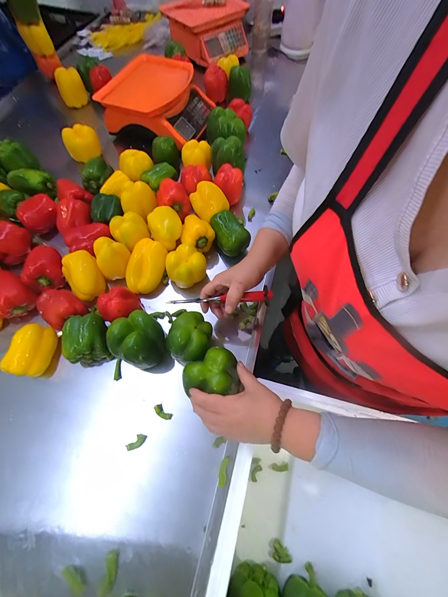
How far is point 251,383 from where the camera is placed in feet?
1.20

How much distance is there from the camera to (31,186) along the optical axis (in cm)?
60.3

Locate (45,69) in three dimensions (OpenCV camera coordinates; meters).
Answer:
(-0.626, -0.804, 0.834)

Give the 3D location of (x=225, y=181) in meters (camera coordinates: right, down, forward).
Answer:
(0.003, -0.290, 0.589)

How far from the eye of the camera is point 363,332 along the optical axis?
0.712 feet

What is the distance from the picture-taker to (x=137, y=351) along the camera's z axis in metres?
0.41

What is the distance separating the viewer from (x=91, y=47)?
949mm

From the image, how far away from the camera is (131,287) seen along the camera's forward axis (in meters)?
0.52

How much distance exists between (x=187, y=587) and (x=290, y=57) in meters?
1.62

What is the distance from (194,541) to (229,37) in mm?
1483

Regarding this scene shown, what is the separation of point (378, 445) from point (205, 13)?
55.17 inches

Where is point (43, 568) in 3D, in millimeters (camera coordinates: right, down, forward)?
(-266, 398, 350)

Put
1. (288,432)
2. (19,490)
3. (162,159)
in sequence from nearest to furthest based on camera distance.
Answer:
(288,432) < (19,490) < (162,159)

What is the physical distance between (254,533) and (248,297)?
1.625 ft

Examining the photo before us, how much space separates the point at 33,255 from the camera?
510 mm

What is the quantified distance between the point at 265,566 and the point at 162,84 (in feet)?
4.51

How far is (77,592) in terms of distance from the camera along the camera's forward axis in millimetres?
336

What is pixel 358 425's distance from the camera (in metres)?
0.29

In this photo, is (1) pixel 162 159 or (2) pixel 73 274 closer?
(2) pixel 73 274

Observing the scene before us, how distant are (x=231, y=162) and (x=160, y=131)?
0.25 m

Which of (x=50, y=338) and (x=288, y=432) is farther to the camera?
(x=50, y=338)

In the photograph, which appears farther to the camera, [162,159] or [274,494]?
[162,159]

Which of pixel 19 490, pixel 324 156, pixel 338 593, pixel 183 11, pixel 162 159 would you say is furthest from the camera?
pixel 183 11
